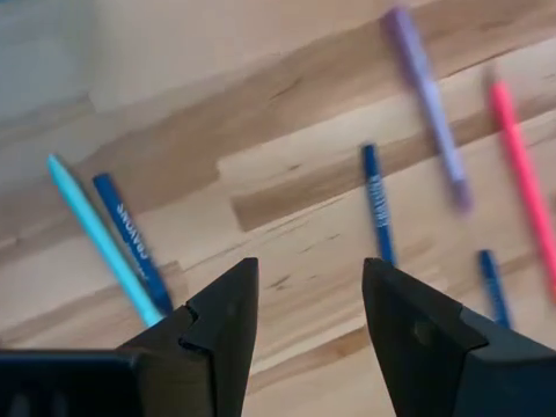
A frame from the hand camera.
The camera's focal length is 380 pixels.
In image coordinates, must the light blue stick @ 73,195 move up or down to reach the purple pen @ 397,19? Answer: up
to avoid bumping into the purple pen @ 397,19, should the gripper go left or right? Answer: left
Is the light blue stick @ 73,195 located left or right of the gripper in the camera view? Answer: left
